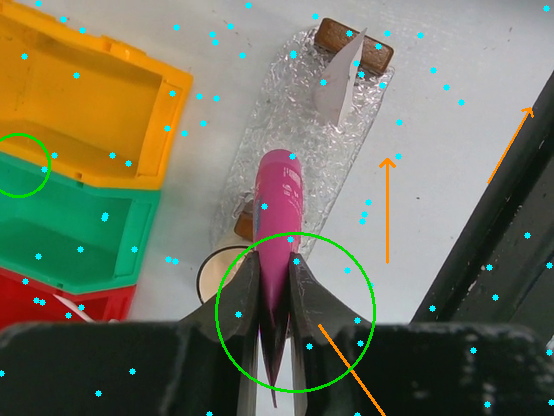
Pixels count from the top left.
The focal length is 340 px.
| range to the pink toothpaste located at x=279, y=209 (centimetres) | 15.8 |
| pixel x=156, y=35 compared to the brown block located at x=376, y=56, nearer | brown block located at x=376, y=56 |
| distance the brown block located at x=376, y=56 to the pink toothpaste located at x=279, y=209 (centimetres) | 16.6 |
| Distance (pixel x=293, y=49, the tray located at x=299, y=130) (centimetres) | 7.7 |
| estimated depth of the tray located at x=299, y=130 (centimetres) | 35.1 |
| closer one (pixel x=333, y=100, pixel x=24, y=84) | pixel x=333, y=100 |
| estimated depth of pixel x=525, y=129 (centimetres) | 33.7 |
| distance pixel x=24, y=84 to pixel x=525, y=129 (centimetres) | 51.5 |
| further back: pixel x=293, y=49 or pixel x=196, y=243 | pixel x=196, y=243 |
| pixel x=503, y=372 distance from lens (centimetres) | 3.1 |
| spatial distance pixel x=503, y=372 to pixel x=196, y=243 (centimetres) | 39.1 |
